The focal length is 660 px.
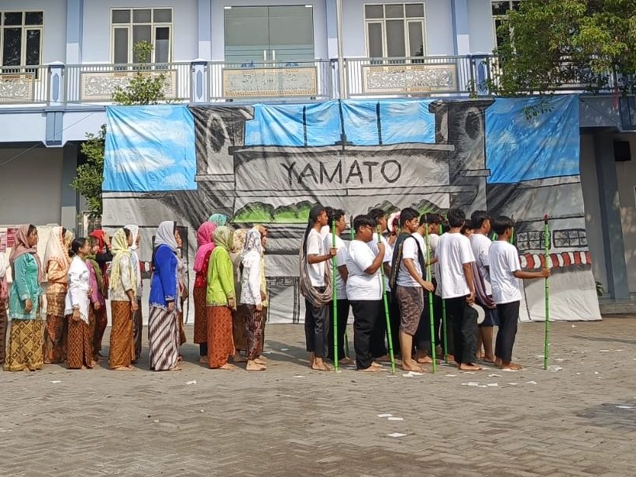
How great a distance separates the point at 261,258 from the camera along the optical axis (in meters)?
6.99

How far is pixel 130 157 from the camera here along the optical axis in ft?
37.8

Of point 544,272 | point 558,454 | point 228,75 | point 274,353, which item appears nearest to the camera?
point 558,454

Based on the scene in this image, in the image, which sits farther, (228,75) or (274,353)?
(228,75)

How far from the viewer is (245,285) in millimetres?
6872

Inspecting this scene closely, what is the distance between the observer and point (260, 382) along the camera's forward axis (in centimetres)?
604

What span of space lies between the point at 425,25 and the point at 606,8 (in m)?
5.49

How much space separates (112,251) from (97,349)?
4.79ft

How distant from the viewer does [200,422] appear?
178 inches

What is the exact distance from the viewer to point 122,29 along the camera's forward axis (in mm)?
15475

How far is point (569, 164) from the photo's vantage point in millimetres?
11395

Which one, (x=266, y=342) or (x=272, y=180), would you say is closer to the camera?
(x=266, y=342)

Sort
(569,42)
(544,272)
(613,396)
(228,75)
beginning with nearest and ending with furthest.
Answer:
(613,396), (544,272), (569,42), (228,75)

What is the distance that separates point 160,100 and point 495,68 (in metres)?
6.87

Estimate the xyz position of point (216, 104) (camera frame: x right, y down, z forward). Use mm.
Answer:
(-1933, -2564, 12671)

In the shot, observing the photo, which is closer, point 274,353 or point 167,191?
point 274,353

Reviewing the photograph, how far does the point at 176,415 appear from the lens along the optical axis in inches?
187

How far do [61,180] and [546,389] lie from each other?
1271 cm

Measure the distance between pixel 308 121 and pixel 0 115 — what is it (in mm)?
6954

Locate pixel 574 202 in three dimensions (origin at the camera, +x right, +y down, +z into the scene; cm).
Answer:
(441, -62, 1123)

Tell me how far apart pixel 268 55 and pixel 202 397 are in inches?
453

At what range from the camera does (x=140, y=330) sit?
26.6 feet

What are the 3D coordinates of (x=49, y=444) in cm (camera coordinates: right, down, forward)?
(-162, 124, 403)
